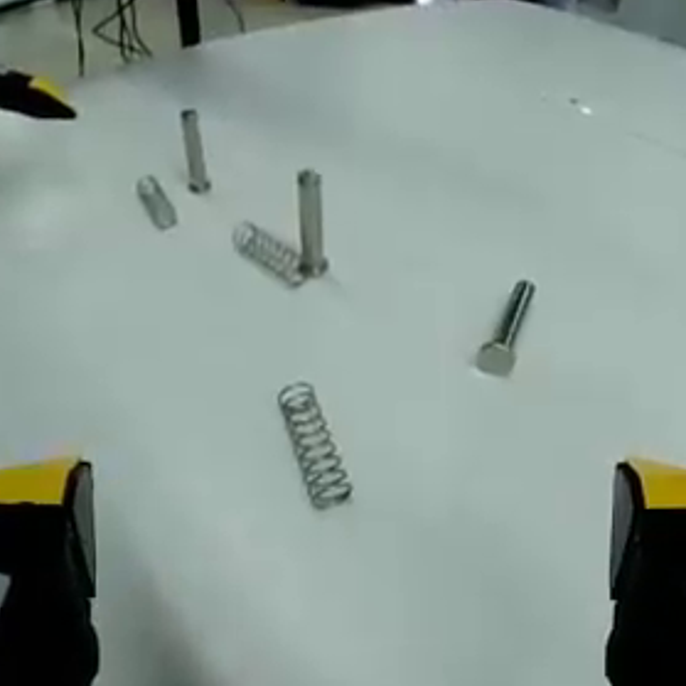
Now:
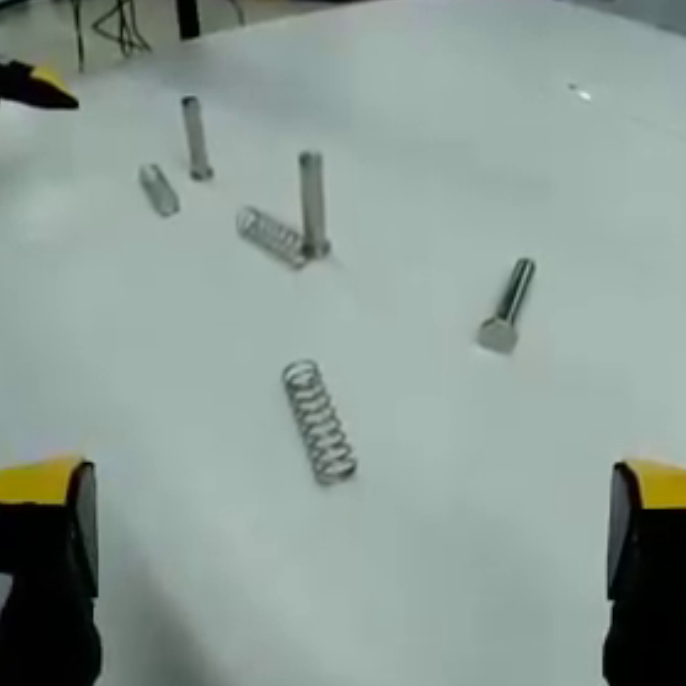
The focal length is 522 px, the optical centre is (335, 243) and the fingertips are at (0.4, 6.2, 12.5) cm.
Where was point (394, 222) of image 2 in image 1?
[393, 239]
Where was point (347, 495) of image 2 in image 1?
[343, 518]
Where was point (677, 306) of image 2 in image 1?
[675, 324]
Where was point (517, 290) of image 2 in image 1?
[516, 313]
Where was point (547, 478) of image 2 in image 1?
[543, 498]
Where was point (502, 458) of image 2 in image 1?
[499, 480]
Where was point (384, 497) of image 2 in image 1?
[381, 520]
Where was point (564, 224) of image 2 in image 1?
[563, 239]
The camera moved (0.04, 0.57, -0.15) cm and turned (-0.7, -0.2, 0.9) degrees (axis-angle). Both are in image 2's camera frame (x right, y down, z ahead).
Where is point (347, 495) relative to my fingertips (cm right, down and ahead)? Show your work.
In image 1: (343, 518)
Lens distortion: too large to triangulate
Estimated depth: about 16.9 cm
Right of the camera: about 0.4 cm
Down from the camera: about 8.9 cm
Offset = (right, down, depth) - fingertips = (0.4, 8.9, 16.9) - (0.4, 6.2, 12.5) = (0.0, 2.7, 4.4) cm
Would the fingertips close on that exact spot? no
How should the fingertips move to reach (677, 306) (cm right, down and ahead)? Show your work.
In image 1: (675, 324)
Lens distortion: too large to triangulate
Estimated depth: about 23.6 cm
Right of the camera: about 18.4 cm
Down from the camera: about 3.4 cm
Offset = (right, down, depth) - fingertips = (18.4, 3.4, 23.6) - (0.4, 6.2, 12.5) = (18.0, -2.8, 11.1) cm
Would the fingertips close on that exact spot? no
